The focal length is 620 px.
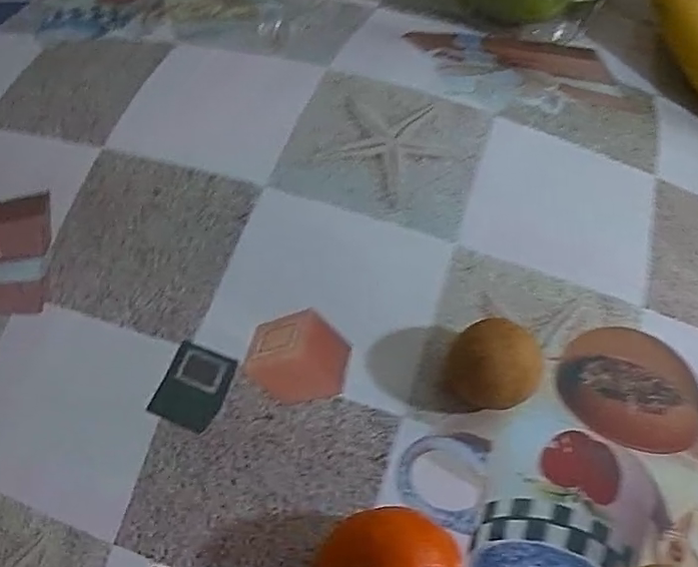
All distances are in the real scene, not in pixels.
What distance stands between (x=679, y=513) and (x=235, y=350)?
143 millimetres

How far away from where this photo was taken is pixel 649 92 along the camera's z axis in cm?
25.0

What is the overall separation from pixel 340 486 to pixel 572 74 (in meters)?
0.20

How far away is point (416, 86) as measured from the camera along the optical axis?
233 mm

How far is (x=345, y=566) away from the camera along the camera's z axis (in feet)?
0.41

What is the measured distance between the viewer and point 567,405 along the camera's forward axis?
0.17 metres

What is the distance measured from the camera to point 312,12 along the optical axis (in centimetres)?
26.2

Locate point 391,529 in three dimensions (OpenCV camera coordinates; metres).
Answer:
(0.009, 0.054, 0.128)

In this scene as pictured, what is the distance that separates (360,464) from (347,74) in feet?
0.49

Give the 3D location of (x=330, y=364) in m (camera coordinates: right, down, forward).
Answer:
(-0.005, 0.023, 0.178)

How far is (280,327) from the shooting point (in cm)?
18.4

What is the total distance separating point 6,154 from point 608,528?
0.25m

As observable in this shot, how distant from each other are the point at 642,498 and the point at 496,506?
1.83 inches

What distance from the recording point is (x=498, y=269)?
7.65 inches

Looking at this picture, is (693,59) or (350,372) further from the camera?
(693,59)

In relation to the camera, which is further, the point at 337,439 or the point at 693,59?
the point at 693,59

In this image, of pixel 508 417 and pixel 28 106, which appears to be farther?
pixel 28 106

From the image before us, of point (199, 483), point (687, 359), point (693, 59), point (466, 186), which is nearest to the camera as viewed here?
point (199, 483)

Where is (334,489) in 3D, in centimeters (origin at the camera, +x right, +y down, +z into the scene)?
(-0.4, 5.5, 16.0)

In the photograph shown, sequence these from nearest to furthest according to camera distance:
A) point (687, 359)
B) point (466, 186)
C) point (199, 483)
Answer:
1. point (199, 483)
2. point (687, 359)
3. point (466, 186)

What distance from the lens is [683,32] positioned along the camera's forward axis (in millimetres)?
228

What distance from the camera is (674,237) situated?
203 mm

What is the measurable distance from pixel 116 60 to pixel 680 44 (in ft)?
0.79
